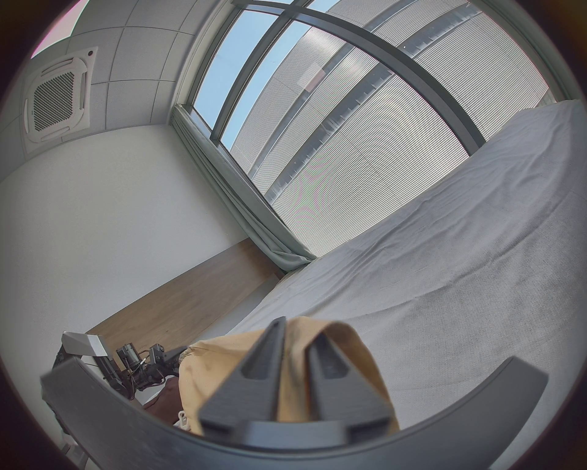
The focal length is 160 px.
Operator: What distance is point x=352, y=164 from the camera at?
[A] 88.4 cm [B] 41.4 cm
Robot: A
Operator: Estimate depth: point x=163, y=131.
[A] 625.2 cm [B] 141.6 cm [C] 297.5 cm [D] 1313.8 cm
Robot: B
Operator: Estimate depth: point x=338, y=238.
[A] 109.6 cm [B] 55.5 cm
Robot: A
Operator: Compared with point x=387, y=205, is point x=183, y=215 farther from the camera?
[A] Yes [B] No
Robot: A
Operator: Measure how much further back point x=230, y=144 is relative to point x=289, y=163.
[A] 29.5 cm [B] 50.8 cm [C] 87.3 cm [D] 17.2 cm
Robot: A
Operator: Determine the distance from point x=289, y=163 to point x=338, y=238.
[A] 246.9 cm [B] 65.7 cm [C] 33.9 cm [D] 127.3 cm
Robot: B
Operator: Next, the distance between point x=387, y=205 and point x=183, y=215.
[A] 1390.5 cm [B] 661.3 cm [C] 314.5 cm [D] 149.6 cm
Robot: D
